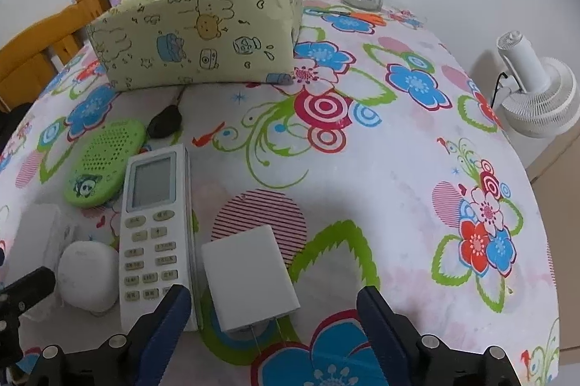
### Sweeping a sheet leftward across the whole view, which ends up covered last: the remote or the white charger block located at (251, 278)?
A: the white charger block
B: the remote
B

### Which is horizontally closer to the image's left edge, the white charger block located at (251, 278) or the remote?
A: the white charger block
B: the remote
B

